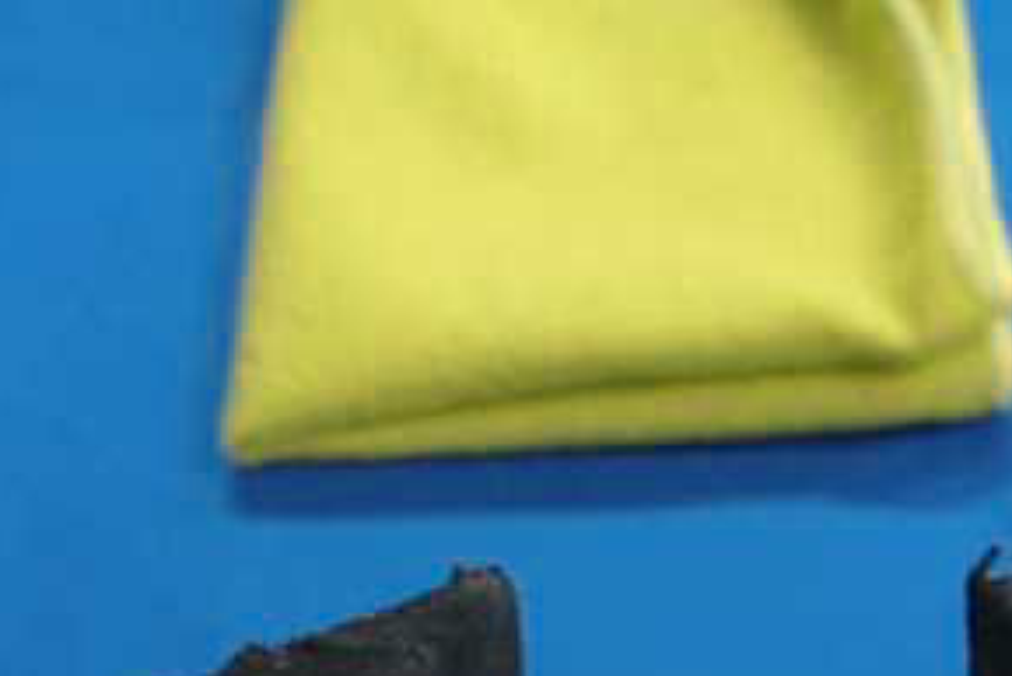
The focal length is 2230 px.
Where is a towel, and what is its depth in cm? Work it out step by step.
Position in the image: (621, 152)
Endpoints: (261, 170), (981, 114)
Size in pixels = sqrt((981 - 261)^2 + (170 - 114)^2) = 722 px
Real size: about 13.8 cm
Distance = focal length * real size / size in pixels = 2230 * 13.8 / 722 = 42.6 cm
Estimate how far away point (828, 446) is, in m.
0.392
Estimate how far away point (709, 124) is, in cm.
42.8
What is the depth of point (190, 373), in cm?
40.4
